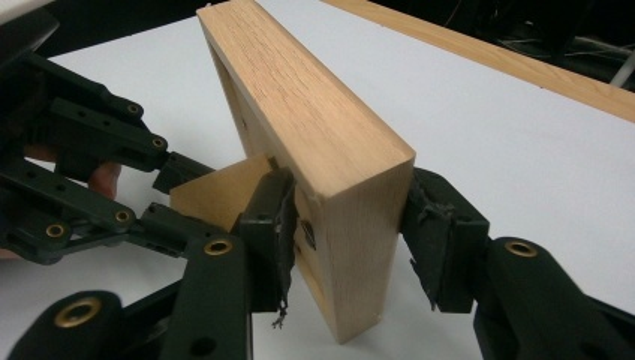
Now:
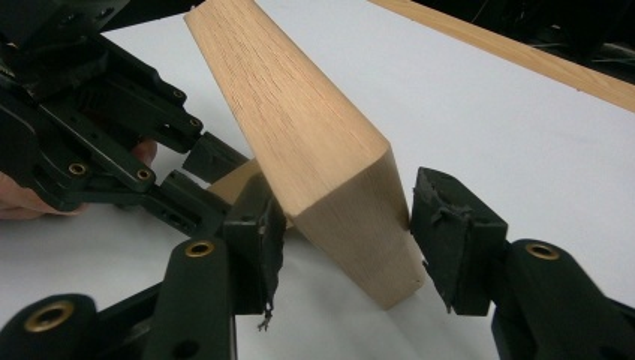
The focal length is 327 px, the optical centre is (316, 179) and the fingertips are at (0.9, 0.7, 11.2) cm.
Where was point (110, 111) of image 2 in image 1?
[61, 141]
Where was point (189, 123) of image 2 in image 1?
[152, 144]
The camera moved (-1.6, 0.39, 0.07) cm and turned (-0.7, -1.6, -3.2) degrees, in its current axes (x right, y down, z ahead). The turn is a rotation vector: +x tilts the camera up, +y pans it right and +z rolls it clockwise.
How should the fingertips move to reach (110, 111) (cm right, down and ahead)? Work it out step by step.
Same point in image 1: (61, 141)
Lens distortion: small
With the camera's turn undone = (61, 141) rotated by (0.7, 1.6, 3.2) degrees = (78, 124)
Parallax in x = 78 − 110 = -32 px
Pixels from centre = 78 − 316 = -238 px
Depth = (focal length × move right − pixels from centre × move ahead) / parallax = (327 × (-1.6) − (-238) × 0.07) / (-32) = (-523.2 − (-16.66)) / (-32) = -506.54 / (-32) = 15.8 cm
Right of the camera = (x − centre x) × depth / focal length = (110 − 316) × 15.8 / 327 = -10.0 cm
Down from the camera = (y − centre y) × depth / focal length = (111 − 179) × 15.8 / 327 = -3.3 cm
Offset = (right, down, depth) − fingertips = (-10.0, -3.3, 15.8) − (0.9, 0.7, 11.2) = (-10.9, -4.0, 4.6) cm
Between the fingers? no
